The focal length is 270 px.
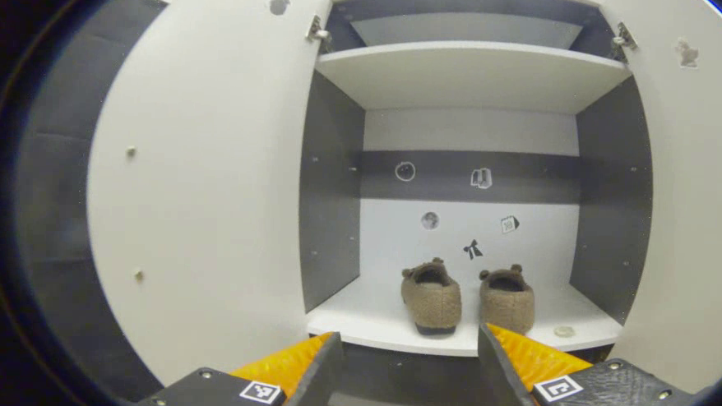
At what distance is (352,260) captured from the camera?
59.1 cm

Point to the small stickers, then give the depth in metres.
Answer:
(481,178), 0.521 metres

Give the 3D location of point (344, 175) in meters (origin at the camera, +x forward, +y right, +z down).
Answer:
(0.538, -0.036, -0.064)

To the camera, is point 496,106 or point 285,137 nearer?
point 285,137

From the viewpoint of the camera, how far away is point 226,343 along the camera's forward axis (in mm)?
217

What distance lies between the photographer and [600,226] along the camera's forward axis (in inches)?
13.31

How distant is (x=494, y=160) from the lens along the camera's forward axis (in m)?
0.51

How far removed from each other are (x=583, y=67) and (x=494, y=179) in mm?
329

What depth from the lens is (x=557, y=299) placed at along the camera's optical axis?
0.38 metres

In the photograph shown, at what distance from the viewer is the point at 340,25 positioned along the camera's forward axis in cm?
37.9

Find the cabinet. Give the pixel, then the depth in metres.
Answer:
(335, 173), 0.502 metres

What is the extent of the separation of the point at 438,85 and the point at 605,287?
53.6 centimetres

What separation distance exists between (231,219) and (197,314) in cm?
11.4

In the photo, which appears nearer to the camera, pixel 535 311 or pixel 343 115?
pixel 535 311

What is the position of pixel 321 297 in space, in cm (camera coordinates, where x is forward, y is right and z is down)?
(45.5, -7.9, 19.8)

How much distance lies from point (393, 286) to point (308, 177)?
0.34 m

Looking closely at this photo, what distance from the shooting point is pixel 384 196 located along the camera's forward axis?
2.017 feet

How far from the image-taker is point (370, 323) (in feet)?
1.25
